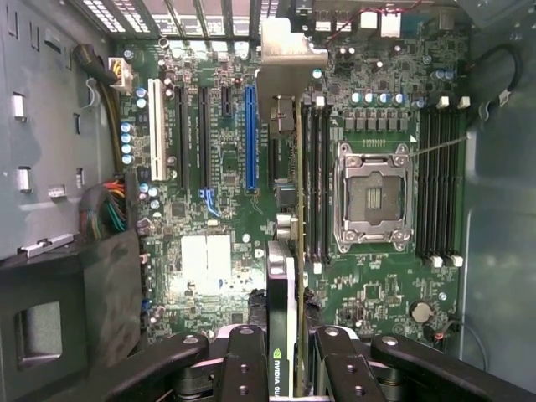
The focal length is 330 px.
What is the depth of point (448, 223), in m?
0.316
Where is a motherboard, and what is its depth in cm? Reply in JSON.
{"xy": [219, 190], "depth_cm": 30.3}
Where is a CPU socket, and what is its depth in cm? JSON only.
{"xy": [373, 183], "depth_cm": 30.9}
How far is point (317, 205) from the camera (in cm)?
30.8
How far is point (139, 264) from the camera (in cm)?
27.8
